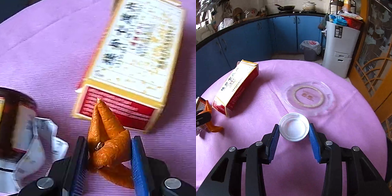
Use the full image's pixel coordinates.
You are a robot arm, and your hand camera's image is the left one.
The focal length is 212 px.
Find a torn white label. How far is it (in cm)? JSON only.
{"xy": [41, 148], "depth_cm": 12.8}
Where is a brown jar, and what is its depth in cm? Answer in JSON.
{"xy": [0, 127], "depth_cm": 11.6}
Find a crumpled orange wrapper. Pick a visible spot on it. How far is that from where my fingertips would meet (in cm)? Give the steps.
Where the fingertips would meet: at (107, 149), depth ≈ 13.1 cm
Crumpled orange wrapper: at (110, 148), depth ≈ 10.8 cm
Ahead = object depth − fingertip depth = 10.8 − 13.1 = -2.3 cm
Right of the fingertips ≈ 0.1 cm
Down from the fingertips ≈ -0.6 cm
Total distance = √(ahead² + right² + down²) = √((-2.3)² + 0.1² + (-0.6)²) = 2.4 cm
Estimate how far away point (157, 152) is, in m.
0.15
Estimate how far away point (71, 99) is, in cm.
17.3
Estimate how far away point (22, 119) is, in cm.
12.6
